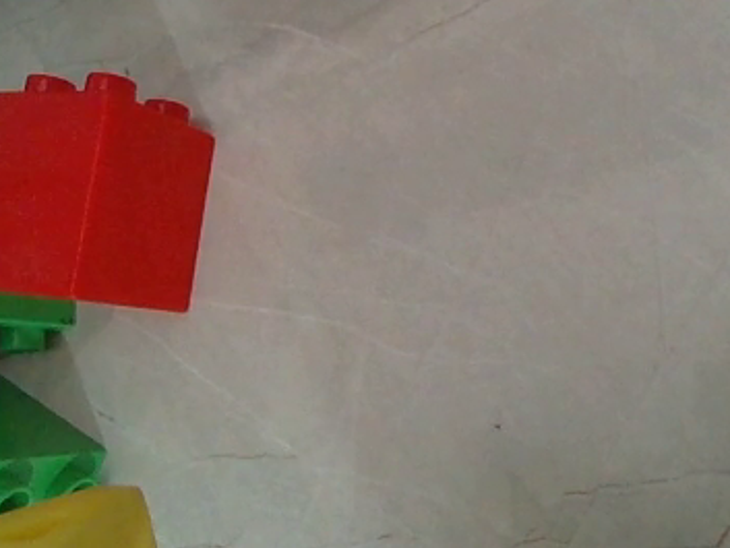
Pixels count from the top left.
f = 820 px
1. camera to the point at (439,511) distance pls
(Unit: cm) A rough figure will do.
14cm.
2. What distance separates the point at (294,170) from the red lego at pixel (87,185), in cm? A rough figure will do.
4cm.
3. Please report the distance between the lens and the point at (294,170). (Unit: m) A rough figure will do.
0.17m.
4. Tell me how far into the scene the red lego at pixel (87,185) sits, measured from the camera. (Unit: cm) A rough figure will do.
15cm.
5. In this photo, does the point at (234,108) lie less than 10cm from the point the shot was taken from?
No.
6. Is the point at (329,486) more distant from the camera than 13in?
No.
